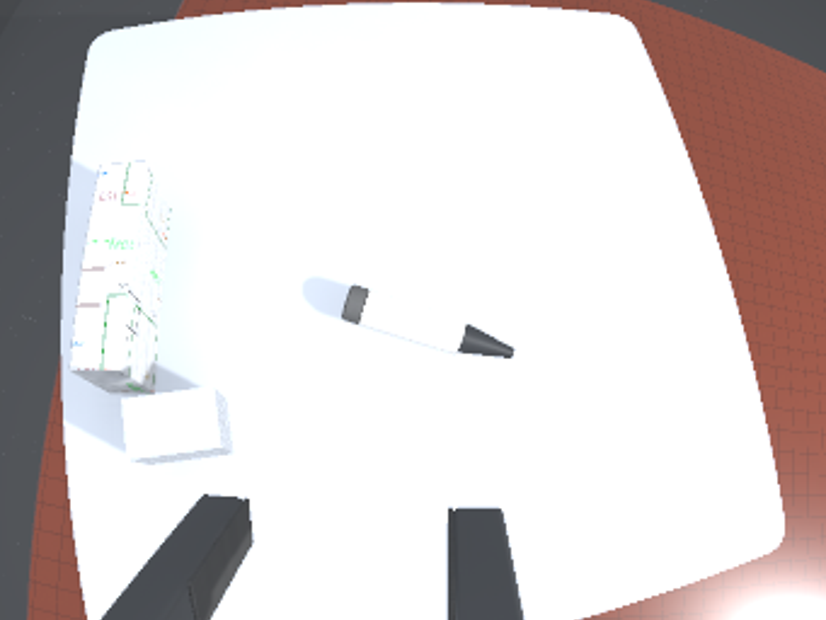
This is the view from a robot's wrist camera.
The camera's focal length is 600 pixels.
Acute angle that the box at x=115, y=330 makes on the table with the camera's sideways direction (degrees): 88°
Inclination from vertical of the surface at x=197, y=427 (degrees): 90°
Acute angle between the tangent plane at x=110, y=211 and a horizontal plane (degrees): 0°
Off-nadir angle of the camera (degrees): 20°
